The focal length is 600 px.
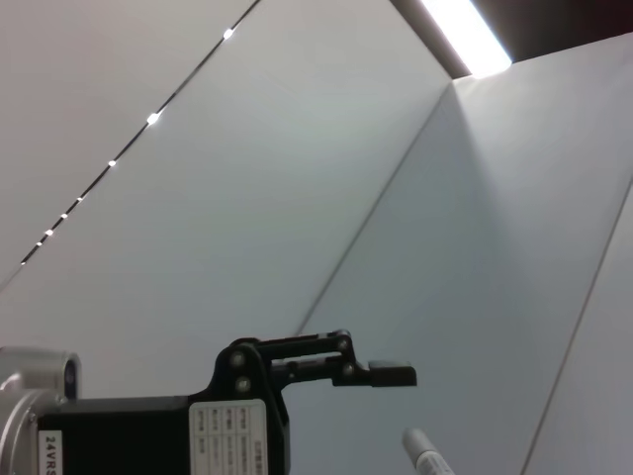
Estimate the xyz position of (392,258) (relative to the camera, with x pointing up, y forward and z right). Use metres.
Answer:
(-0.029, 0.883, 0.102)

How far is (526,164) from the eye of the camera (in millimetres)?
822

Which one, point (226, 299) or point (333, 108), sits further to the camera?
point (333, 108)

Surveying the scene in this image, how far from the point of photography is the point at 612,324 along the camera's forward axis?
0.578 meters

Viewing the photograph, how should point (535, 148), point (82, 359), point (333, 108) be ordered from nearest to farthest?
1. point (82, 359)
2. point (535, 148)
3. point (333, 108)

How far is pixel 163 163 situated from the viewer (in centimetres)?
82.8

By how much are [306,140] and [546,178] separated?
372 mm

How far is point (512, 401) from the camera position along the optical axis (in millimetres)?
594

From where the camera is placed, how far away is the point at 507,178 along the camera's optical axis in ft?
2.719

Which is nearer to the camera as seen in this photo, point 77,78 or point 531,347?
point 531,347

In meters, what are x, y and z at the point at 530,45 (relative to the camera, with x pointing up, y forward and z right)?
(0.920, 2.861, 0.981)

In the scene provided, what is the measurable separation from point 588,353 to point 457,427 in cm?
14.8

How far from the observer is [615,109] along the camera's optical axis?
2.545 feet

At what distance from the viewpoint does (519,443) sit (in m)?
0.558

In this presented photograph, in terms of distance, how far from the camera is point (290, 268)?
91.5cm

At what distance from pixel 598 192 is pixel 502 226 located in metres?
0.121

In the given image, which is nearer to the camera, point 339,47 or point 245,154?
point 245,154

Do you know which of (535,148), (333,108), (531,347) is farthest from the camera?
(333,108)

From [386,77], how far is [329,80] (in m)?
0.122

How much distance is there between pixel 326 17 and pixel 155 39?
1.003 feet

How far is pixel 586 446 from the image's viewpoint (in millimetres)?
517

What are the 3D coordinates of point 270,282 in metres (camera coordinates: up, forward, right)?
(-0.065, 0.893, -0.079)

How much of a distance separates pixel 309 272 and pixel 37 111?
0.434 metres
